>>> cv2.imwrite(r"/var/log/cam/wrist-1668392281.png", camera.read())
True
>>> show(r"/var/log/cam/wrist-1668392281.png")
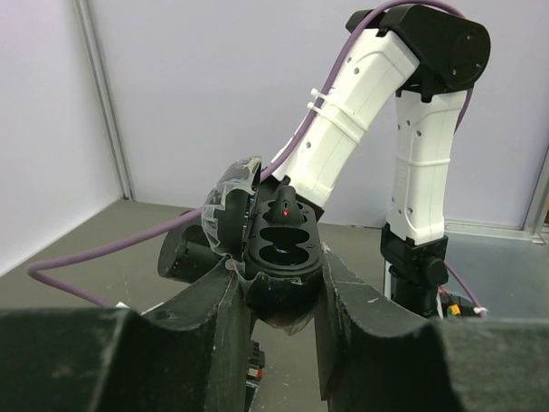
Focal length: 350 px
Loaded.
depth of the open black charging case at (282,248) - 11.9 cm
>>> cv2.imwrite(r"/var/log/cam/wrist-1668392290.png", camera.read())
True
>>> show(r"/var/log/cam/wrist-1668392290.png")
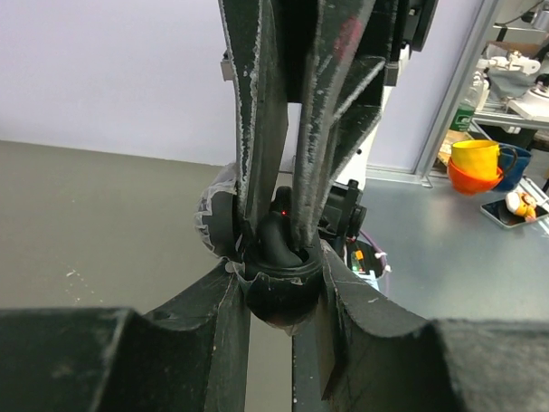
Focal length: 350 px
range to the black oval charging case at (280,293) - 10.3 cm
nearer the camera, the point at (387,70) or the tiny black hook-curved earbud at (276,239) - the tiny black hook-curved earbud at (276,239)
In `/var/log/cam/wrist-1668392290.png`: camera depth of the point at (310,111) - 9.8 cm
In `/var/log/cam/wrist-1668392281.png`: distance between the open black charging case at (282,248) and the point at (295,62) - 70.3 cm
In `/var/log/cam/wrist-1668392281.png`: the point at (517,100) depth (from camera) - 65.7 cm
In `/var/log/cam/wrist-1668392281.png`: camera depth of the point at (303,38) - 72.0 cm
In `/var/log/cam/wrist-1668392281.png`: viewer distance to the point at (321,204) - 36.8 cm
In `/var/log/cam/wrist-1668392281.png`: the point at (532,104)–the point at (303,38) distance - 46.1 cm
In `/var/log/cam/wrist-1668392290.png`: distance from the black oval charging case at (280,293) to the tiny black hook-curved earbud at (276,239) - 1.6 cm
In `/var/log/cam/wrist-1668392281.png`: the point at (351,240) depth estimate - 75.0 cm
